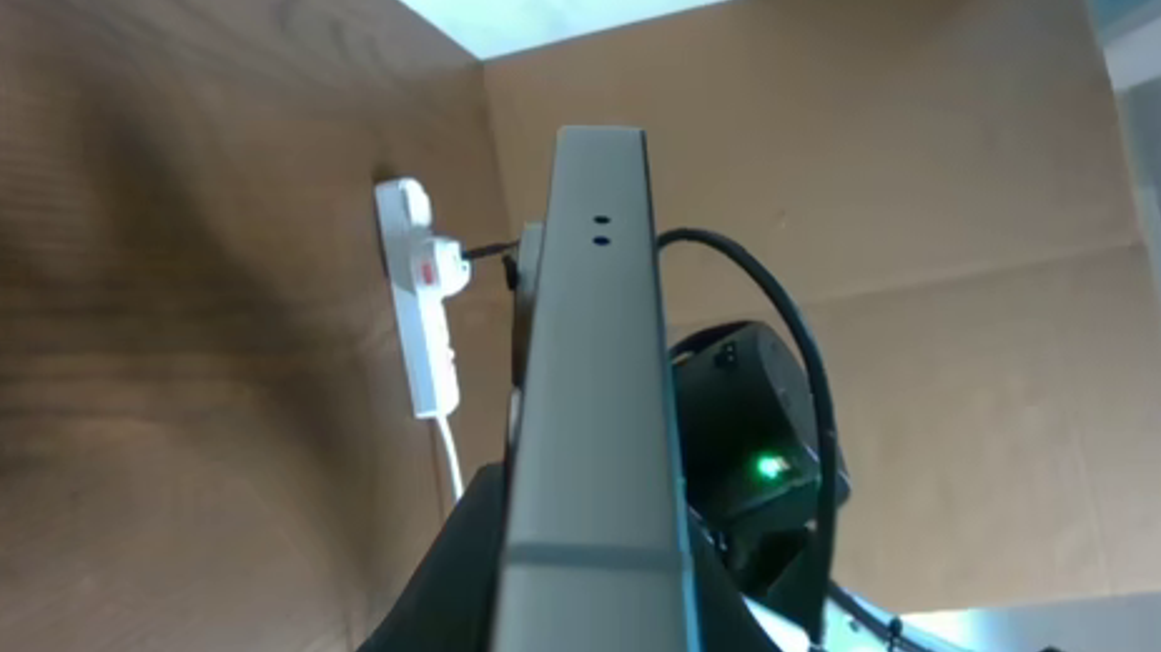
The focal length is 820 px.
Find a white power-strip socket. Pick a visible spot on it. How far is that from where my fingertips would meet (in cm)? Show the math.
Where the fingertips would meet: pixel (565, 510), depth ~ 9.5 cm
White power-strip socket: pixel (430, 272), depth ~ 68.2 cm
Forward = object depth - fingertip depth = 68.2 - 9.5 = 58.7 cm
Right of the fingertips ~ -11.9 cm
Down from the fingertips ~ 0.8 cm
Straight-line distance = sqrt(forward**2 + right**2 + down**2) = sqrt(58.7**2 + (-11.9)**2 + 0.8**2) = 59.9 cm
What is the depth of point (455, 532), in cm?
7.5
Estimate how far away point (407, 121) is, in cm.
82.4
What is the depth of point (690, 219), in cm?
105.8
